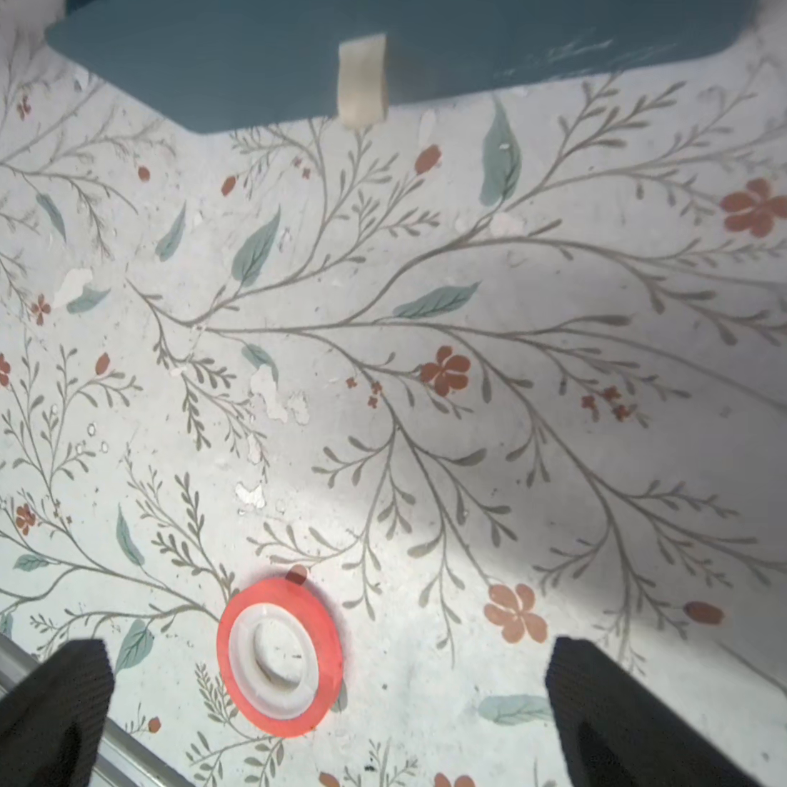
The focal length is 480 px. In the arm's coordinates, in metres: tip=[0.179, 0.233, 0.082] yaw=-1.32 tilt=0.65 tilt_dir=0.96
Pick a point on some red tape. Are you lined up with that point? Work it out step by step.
Red tape: at (278, 591)
Spot straight below the gripper: (429, 558)
Offset right in the picture ≈ -0.057 m
Offset up in the picture ≈ -0.018 m
Picture right, in the arm's axes = (cos(yaw), sin(yaw)) = (cos(-1.32), sin(-1.32)) = (0.248, -0.969)
Picture up, in the arm's axes = (-sin(yaw), cos(yaw)) = (0.969, 0.248)
Move = offset right × picture right + offset up × picture up = -0.057 × (0.248, -0.969) + (-0.018) × (0.969, 0.248) = (-0.032, 0.051) m
Goal = tip + move = (0.179, 0.233) + (-0.032, 0.051) = (0.147, 0.284) m
Distance to move = √((-0.032)² + 0.051²) = 0.060 m
Lined up (within 0.02 m)? 0.060 ≥ 0.02, so no
